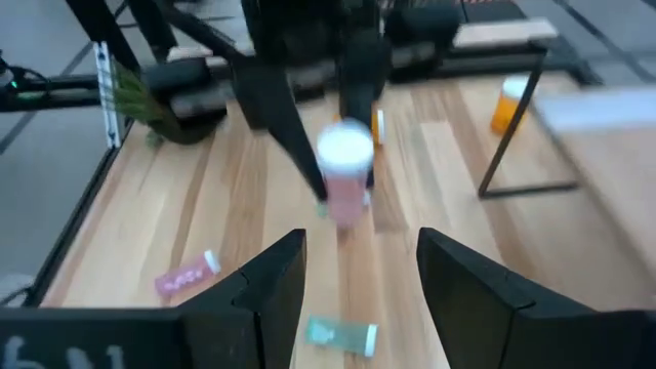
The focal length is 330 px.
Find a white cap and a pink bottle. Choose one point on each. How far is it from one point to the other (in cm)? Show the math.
White cap: at (344, 147), depth ~ 14.8 cm
Pink bottle: at (186, 277), depth ~ 34.8 cm
Offset in the image plane ~ 19.6 cm
Depth offset = 34.8 - 14.8 = 20.0 cm
Total distance = sqrt(offset in the image plane**2 + depth offset**2) = sqrt(19.6**2 + 20.0**2) = 28.0 cm
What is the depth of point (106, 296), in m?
0.35
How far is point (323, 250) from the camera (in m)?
0.37
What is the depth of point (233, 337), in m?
0.05
